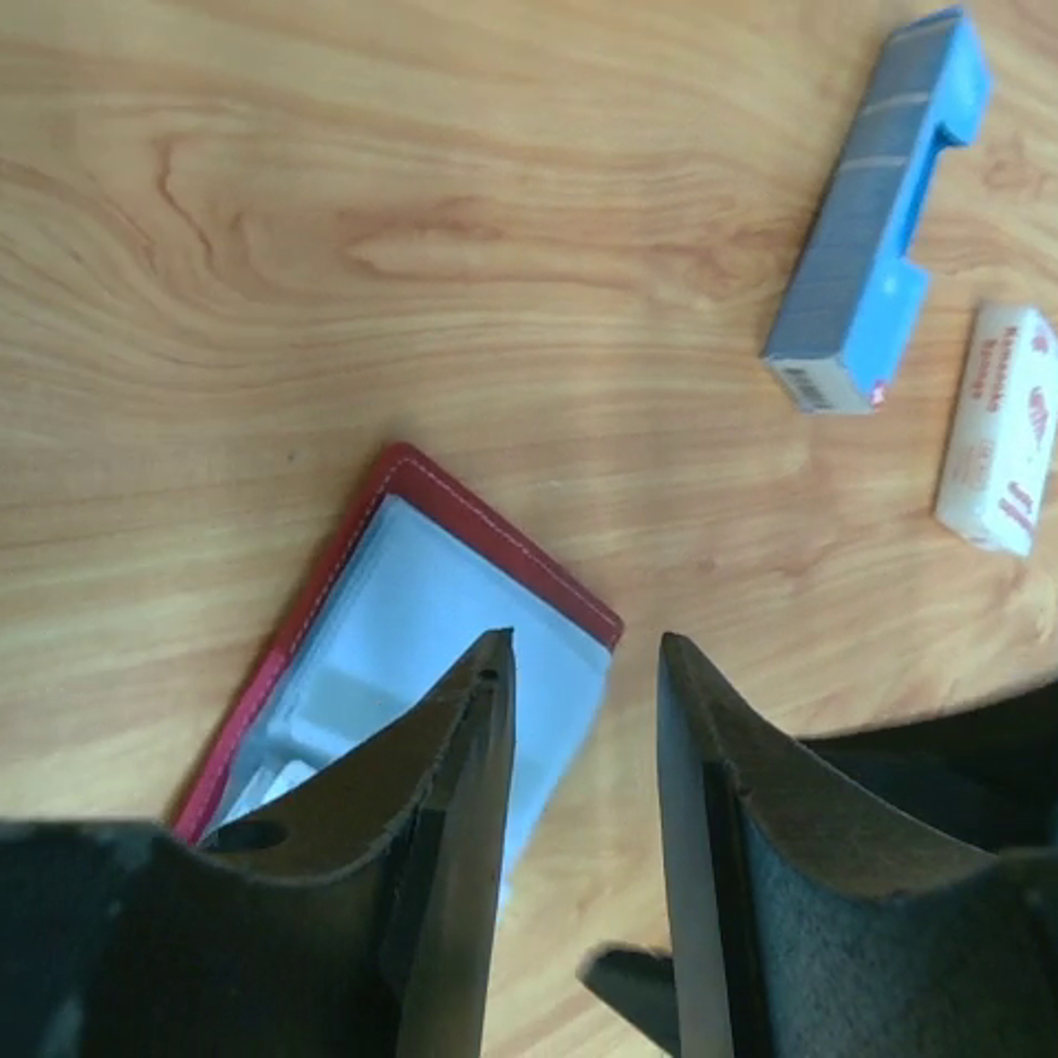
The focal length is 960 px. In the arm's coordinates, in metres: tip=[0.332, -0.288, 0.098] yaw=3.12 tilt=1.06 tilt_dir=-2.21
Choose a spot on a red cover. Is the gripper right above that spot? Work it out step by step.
Red cover: at (402, 474)
Going straight down, the gripper lands at: (277, 581)
Gap right in the picture ~ 0.031 m
Gap up in the picture ~ 0.024 m
Picture right, in the arm's axes = (cos(yaw), sin(yaw)) = (cos(3.12), sin(3.12)) = (-1.000, 0.022)
Picture up, in the arm's axes = (-sin(yaw), cos(yaw)) = (-0.022, -1.000)
Move = gap right * picture right + gap up * picture up = 0.031 * (-1.000, 0.022) + 0.024 * (-0.022, -1.000) = (-0.032, -0.023) m
Target = tip + move = (0.332, -0.288) + (-0.032, -0.023) = (0.300, -0.311) m
Distance to move = sqrt((-0.032)**2 + (-0.023)**2) = 0.039 m
Lined up (within 0.02 m)? 0.039 >= 0.02, so no
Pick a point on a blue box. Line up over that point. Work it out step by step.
Blue box: at (858, 285)
Going straight down, the gripper lands at: (277, 581)
Gap right in the picture ~ 0.202 m
Gap up in the picture ~ 0.088 m
Picture right, in the arm's axes = (cos(yaw), sin(yaw)) = (cos(3.12), sin(3.12)) = (-1.000, 0.022)
Picture up, in the arm's axes = (-sin(yaw), cos(yaw)) = (-0.022, -1.000)
Move = gap right * picture right + gap up * picture up = 0.202 * (-1.000, 0.022) + 0.088 * (-0.022, -1.000) = (-0.204, -0.084) m
Target = tip + move = (0.332, -0.288) + (-0.204, -0.084) = (0.128, -0.372) m
Distance to move = sqrt((-0.204)**2 + (-0.084)**2) = 0.221 m
Lined up already (within 0.02 m)? 0.221 >= 0.02, so no
